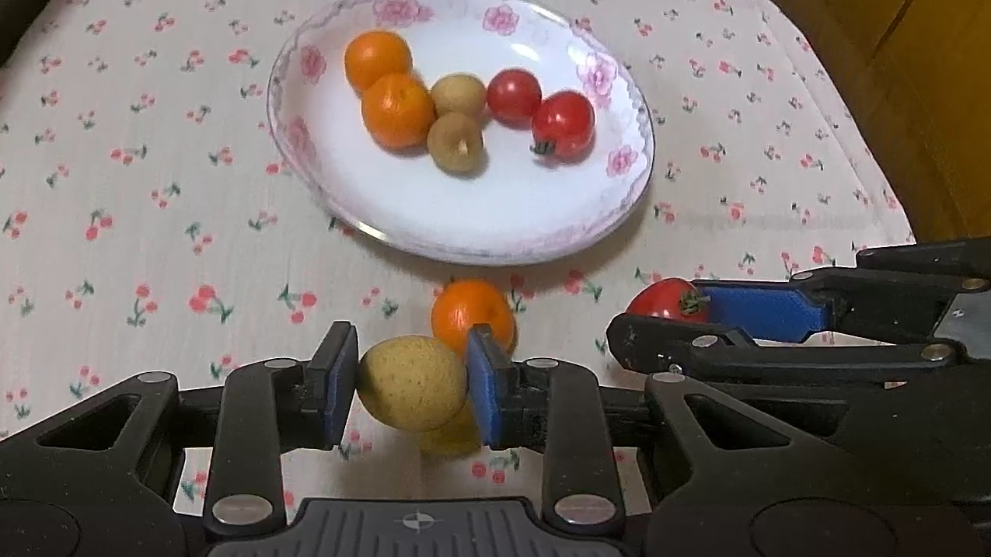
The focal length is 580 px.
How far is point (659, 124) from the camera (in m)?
0.320
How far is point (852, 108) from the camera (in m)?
0.745
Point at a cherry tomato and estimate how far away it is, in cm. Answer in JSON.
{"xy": [516, 94], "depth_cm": 28.0}
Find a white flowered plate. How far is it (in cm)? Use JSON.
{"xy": [528, 210], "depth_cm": 26.6}
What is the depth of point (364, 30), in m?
0.309
